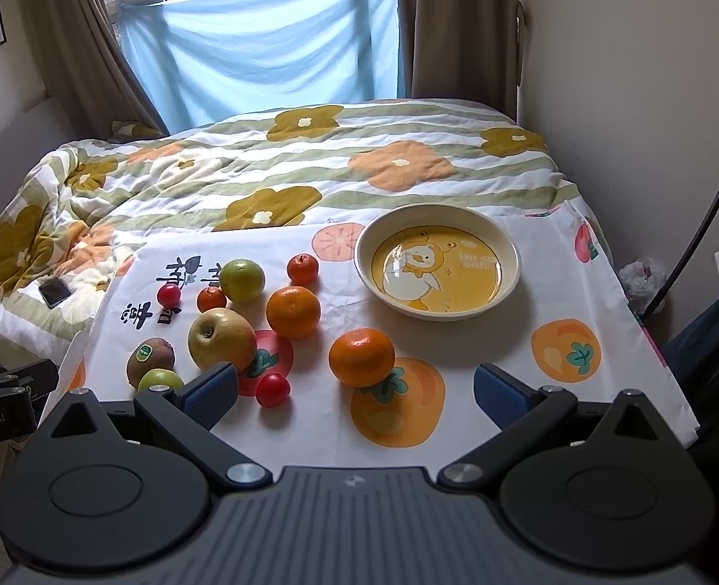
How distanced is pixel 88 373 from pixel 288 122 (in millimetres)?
1135

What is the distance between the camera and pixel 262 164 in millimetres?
1066

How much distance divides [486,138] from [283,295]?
0.987 metres

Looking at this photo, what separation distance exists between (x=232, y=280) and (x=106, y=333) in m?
0.209

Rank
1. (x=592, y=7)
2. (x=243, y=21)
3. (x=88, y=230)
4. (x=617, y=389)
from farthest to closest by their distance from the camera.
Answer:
(x=243, y=21)
(x=88, y=230)
(x=592, y=7)
(x=617, y=389)

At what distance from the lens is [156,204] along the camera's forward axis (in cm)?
98.7

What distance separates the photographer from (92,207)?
0.962 meters

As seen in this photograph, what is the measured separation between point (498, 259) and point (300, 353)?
26.8 cm

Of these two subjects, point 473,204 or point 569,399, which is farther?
point 473,204

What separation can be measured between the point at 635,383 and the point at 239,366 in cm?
40.2

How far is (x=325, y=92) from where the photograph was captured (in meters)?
1.536

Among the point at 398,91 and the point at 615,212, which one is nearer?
the point at 615,212

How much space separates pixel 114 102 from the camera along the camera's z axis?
1.349 meters

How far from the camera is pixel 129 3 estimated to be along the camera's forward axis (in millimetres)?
1044

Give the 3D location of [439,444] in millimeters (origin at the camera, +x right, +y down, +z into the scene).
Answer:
(72, 136, 306)

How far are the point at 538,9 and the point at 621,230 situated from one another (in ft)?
2.890

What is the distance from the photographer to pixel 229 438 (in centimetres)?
32.2

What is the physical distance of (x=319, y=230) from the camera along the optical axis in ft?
1.724

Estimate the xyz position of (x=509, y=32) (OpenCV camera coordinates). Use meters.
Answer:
(0.618, -1.040, 1.130)

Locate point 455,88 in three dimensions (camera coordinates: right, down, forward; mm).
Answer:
(425, -879, 1395)

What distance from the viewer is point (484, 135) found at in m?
1.092

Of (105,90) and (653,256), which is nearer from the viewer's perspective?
(653,256)

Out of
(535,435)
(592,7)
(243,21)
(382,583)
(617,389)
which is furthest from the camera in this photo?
(243,21)
